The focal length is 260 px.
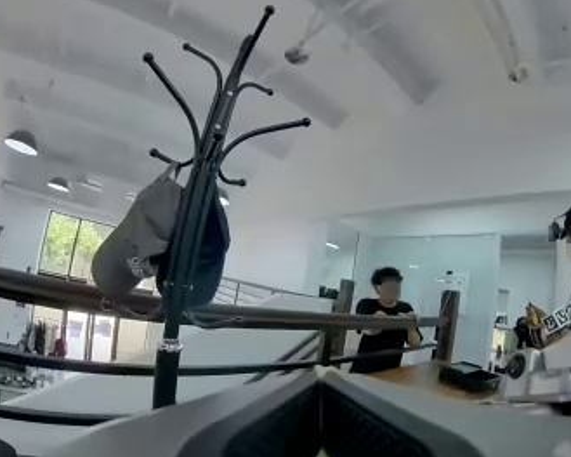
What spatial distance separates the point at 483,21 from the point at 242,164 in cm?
452.0

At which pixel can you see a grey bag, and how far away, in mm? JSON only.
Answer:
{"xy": [148, 244], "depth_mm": 468}

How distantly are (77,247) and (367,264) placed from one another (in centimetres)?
638.9

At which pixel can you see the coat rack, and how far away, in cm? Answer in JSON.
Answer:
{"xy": [200, 172], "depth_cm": 53.8}

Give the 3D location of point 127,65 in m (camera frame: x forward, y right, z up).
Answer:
(3.246, -2.323, 2.360)

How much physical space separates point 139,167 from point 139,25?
11.039 ft

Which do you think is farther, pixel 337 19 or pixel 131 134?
pixel 131 134

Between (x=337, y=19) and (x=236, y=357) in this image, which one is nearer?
(x=337, y=19)

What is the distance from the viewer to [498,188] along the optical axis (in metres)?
1.93

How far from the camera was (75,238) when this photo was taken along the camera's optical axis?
5.30m

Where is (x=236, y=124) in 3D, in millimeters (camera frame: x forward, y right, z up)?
(4228, -823, 1730)

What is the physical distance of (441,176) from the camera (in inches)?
94.85

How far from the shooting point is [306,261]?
4.22 m

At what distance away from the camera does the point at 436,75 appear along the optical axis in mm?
2427

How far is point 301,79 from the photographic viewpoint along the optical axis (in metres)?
3.17

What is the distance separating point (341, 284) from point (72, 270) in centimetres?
590.5

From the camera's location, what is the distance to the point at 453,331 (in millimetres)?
2016

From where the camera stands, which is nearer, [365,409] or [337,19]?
[365,409]

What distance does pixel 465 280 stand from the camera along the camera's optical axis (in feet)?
11.24
